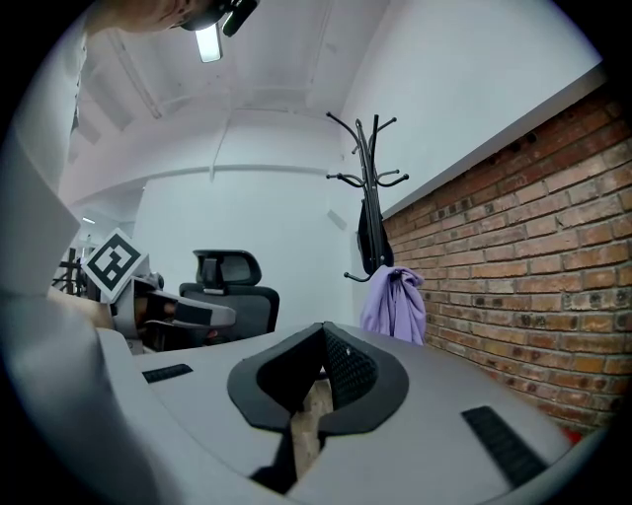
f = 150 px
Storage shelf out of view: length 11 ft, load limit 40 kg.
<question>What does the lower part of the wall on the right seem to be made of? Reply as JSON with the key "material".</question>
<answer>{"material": "brick"}</answer>
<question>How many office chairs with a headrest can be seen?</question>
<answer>One office chair with a headrest can be seen.</answer>
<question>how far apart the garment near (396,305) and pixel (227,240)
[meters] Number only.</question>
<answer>1.38</answer>
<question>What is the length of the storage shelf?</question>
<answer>11 ft</answer>
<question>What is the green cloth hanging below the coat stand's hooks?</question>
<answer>The cloth hanging there is purple, not green, and it looks like a piece of clothing.</answer>
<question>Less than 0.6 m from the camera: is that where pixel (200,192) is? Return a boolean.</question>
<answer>False</answer>
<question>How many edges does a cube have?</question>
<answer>A cube has 12 edges.</answer>
